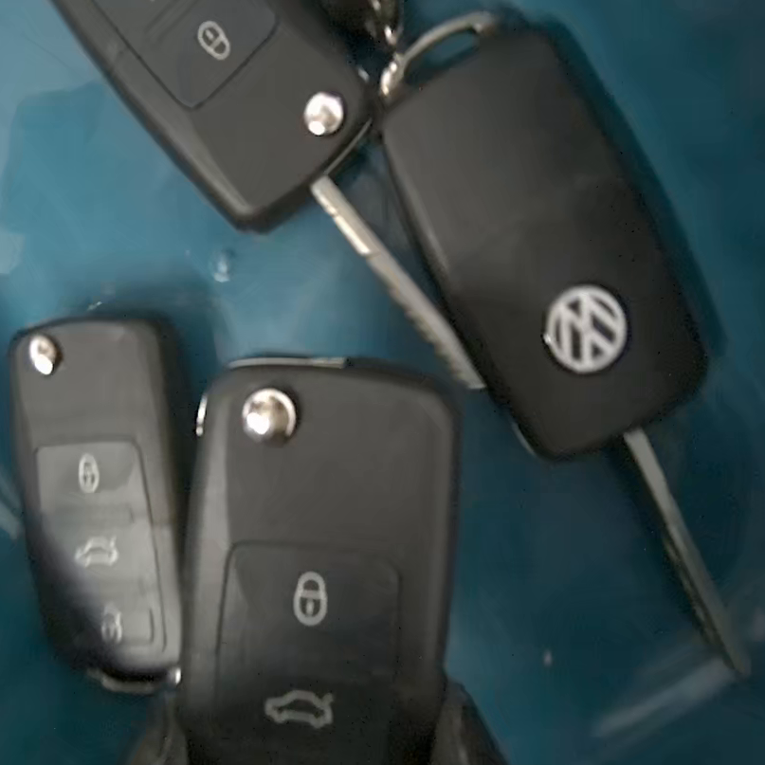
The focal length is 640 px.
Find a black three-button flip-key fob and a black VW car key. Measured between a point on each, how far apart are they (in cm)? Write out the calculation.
Black three-button flip-key fob: at (217, 49), depth ≈ 10.4 cm
Black VW car key: at (533, 227), depth ≈ 10.0 cm
Difference in the image plane ≈ 5.7 cm
Depth difference = 10.4 − 10.0 = 0.4 cm
Total distance = √(difference in the image plane² + depth difference²) = √(5.7² + 0.4²) = 5.7 cm
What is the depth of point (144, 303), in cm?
12.9
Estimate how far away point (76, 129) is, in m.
0.128
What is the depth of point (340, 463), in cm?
7.4
